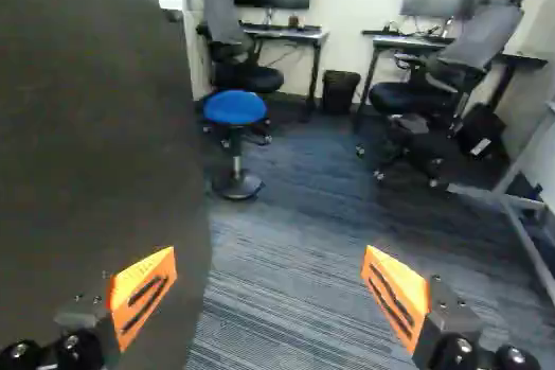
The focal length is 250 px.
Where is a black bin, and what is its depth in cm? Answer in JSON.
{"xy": [340, 90], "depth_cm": 254.0}
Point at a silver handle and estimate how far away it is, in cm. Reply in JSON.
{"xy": [174, 1], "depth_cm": 53.0}
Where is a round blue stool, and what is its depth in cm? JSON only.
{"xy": [235, 109], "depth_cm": 124.1}
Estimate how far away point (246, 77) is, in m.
1.802
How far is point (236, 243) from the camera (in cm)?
127.4
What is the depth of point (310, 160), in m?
1.944
